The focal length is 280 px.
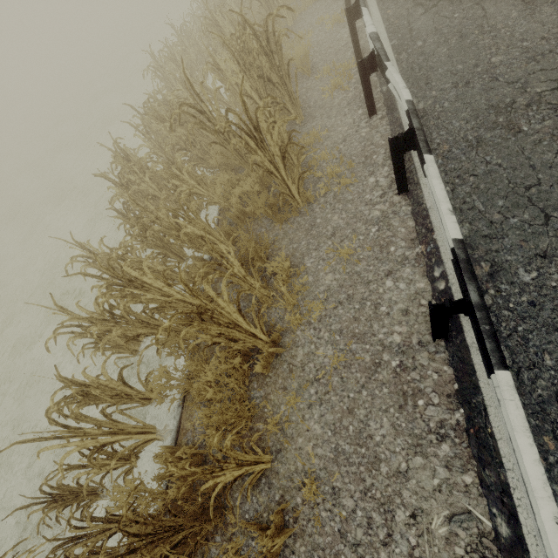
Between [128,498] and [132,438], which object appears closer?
[128,498]

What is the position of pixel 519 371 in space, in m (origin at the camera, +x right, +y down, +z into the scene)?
(1.96, 0.76, 2.28)

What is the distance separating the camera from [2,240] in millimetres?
15156

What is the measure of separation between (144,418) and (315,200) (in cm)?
463

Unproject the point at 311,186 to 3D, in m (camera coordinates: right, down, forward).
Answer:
(0.54, -1.54, 4.64)

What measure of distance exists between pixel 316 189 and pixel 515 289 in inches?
120

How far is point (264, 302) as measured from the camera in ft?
13.1

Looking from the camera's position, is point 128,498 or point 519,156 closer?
point 128,498

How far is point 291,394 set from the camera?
323cm

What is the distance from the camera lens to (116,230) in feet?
28.8

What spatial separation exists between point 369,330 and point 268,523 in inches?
86.0

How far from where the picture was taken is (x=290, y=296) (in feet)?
12.6

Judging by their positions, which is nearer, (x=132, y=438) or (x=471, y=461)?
(x=471, y=461)

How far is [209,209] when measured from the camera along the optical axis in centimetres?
670

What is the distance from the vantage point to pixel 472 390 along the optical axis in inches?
94.5

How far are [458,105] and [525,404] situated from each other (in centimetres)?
376

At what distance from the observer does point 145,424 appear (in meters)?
4.10

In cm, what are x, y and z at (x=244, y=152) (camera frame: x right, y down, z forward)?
(-65, -240, 529)

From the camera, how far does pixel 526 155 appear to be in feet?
9.96

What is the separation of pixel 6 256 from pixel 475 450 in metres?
18.5

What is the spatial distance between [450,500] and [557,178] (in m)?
3.16

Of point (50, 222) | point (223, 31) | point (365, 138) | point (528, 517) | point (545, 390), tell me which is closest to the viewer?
point (528, 517)

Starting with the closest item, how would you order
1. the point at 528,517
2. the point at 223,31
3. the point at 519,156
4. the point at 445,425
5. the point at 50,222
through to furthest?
1. the point at 528,517
2. the point at 445,425
3. the point at 519,156
4. the point at 223,31
5. the point at 50,222
